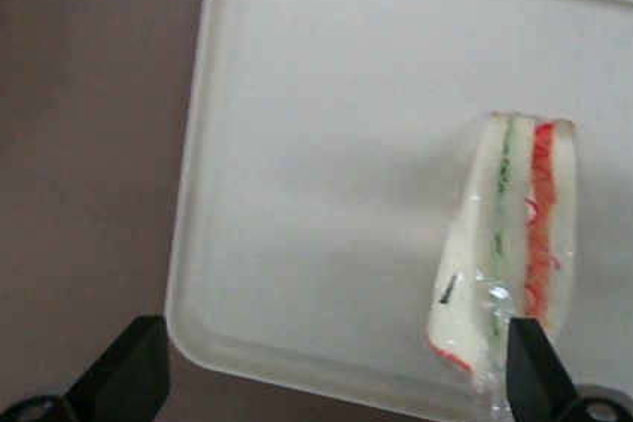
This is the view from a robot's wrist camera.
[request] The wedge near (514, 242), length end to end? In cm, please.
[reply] 15
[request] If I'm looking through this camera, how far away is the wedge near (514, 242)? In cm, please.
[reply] 29
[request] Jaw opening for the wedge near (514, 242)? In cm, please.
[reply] 7
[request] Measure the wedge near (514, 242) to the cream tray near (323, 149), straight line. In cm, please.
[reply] 12
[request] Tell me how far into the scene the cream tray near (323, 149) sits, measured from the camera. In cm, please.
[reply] 34
